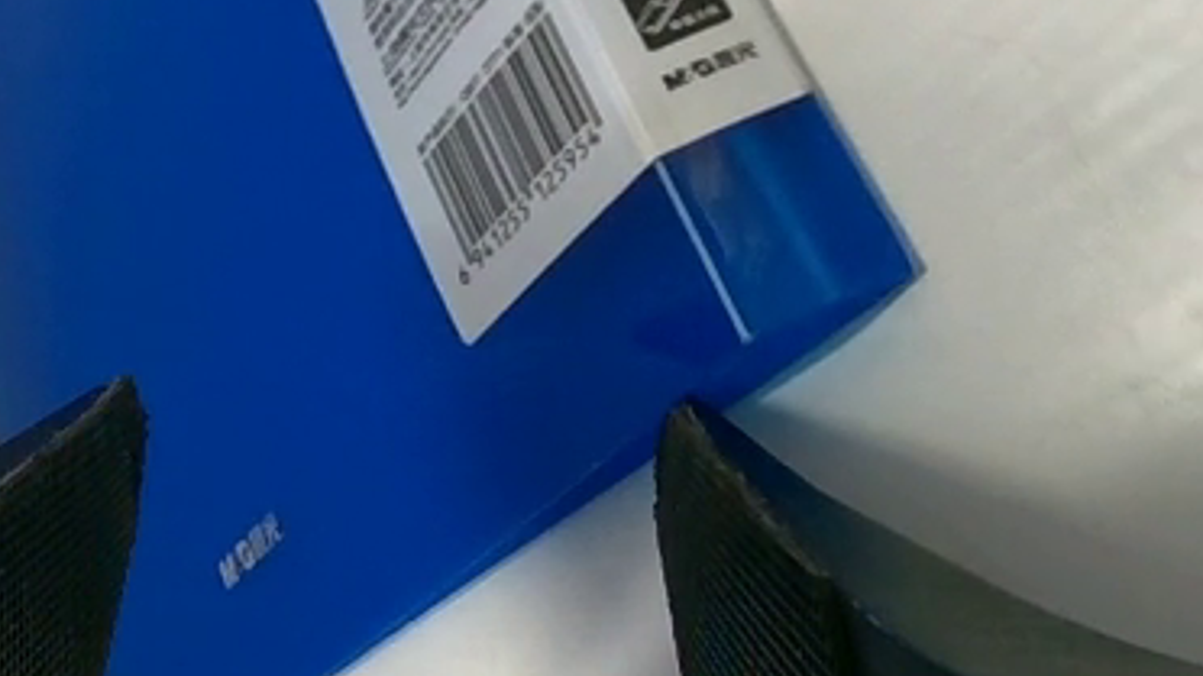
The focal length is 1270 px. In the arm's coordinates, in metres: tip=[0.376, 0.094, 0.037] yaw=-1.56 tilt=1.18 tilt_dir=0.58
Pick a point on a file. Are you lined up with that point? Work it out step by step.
File: at (221, 130)
Where the gripper would land if it went straight down: (512, 409)
Offset right in the image ≈ -0.076 m
Offset up in the image ≈ 0.042 m
Image right, in the arm's axes = (cos(yaw), sin(yaw)) = (cos(-1.56), sin(-1.56)) = (0.011, -1.000)
Image up, in the arm's axes = (-sin(yaw), cos(yaw)) = (1.000, 0.011)
Move = offset right × image right + offset up × image up = -0.076 × (0.011, -1.000) + 0.042 × (1.000, 0.011) = (0.041, 0.076) m
New position = tip + move = (0.376, 0.094) + (0.041, 0.076) = (0.417, 0.170) m
Length of the move = √(0.041² + 0.076²) = 0.086 m
Lined up (within 0.02 m)? 0.086 ≥ 0.02, so no
